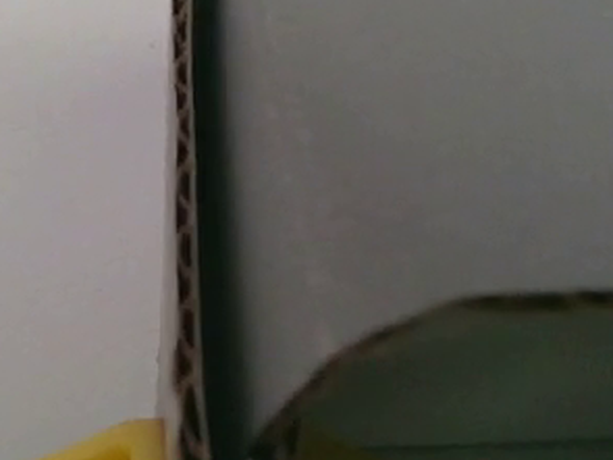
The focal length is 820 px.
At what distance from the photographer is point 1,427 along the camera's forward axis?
13.4 cm

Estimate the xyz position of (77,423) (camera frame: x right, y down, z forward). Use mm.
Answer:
(-39, 33, 137)

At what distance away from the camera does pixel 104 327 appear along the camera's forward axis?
0.146m

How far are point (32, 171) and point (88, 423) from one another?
52 mm

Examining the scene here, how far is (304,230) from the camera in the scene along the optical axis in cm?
7.5

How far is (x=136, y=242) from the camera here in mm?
155

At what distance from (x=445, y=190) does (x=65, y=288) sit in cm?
8.9

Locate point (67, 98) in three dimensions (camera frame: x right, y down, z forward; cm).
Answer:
(-5.1, -2.8, 16.8)

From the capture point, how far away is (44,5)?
17.9 centimetres

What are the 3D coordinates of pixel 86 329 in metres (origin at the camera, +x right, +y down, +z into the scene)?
(-0.040, 0.018, 0.145)

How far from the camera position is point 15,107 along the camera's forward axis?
0.164m

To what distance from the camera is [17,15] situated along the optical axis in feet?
0.576

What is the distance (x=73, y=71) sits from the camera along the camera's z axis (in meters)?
0.171

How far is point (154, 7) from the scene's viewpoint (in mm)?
185

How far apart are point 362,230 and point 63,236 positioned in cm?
9.2

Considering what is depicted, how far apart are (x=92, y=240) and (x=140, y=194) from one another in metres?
0.014
